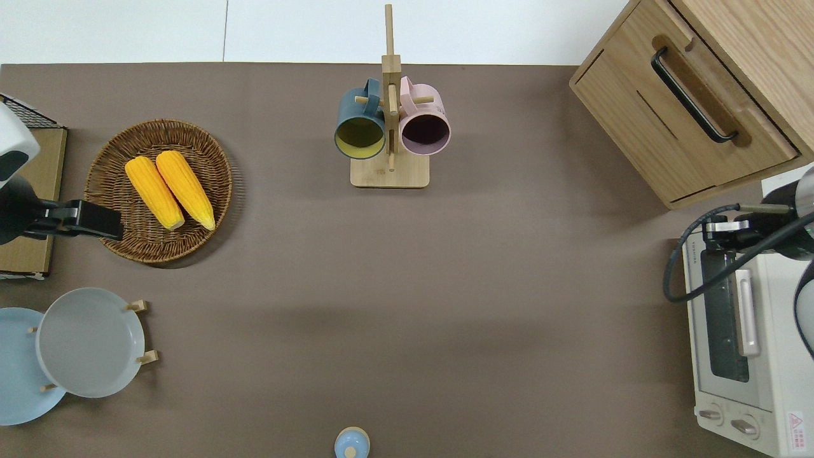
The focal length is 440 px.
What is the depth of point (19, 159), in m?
0.357
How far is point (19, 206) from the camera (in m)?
0.398
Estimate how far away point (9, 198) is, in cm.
38.7
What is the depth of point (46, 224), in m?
0.435
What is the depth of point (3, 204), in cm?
38.2
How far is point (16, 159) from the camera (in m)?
0.354
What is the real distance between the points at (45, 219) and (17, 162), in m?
0.090
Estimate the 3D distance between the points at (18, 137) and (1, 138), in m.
0.011
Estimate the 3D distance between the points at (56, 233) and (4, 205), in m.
0.073
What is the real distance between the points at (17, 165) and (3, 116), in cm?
3.9
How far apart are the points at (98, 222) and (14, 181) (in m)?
0.076
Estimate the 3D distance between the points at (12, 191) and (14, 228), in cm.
3.5
